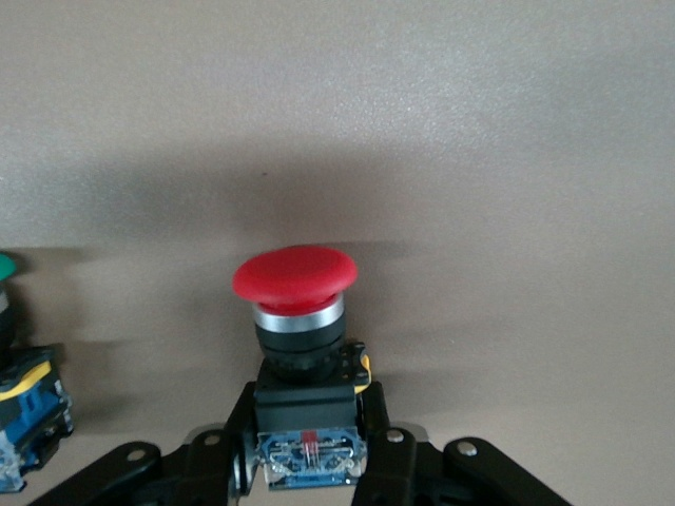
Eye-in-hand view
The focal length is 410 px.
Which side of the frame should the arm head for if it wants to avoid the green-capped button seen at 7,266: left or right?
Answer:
Right.
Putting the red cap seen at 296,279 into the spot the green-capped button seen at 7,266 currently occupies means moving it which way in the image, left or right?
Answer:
Left.
